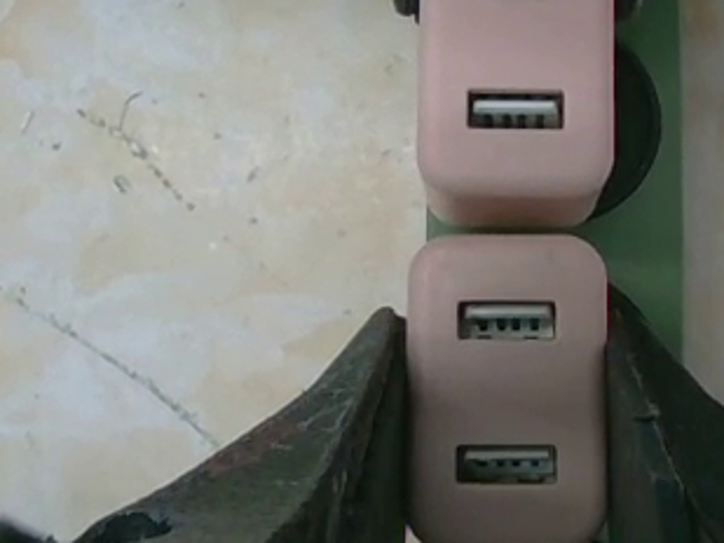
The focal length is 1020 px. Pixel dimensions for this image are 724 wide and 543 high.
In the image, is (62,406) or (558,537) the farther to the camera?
(62,406)

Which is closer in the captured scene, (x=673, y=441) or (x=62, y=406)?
(x=673, y=441)

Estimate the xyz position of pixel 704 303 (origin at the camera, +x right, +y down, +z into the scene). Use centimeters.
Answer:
(7.0, 0.7, 20.1)

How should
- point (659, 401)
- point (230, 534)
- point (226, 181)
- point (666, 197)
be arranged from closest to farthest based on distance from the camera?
point (230, 534) → point (659, 401) → point (666, 197) → point (226, 181)

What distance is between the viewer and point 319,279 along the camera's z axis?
0.214m

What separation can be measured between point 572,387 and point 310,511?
0.163 ft

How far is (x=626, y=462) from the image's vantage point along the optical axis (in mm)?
111

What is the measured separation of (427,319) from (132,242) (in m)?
0.107

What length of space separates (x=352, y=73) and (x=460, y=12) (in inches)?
3.39

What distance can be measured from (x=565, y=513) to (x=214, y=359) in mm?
108

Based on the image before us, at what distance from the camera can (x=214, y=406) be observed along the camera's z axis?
0.217 m

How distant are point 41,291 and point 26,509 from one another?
0.044 metres

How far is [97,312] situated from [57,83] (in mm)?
49

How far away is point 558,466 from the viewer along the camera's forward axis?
12.5cm

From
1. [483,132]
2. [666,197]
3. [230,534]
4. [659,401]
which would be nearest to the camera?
[230,534]

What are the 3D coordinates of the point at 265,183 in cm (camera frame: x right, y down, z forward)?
(-1.9, -1.8, 21.7)

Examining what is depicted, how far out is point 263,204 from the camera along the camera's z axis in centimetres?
21.7

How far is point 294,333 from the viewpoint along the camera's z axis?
0.215 metres

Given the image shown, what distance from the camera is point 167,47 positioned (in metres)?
0.221

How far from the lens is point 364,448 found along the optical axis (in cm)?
11.0

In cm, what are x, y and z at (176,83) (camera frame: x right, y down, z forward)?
(-3.8, -4.0, 22.0)

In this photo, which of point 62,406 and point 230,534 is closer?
point 230,534

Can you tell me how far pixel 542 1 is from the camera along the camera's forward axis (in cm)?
12.8
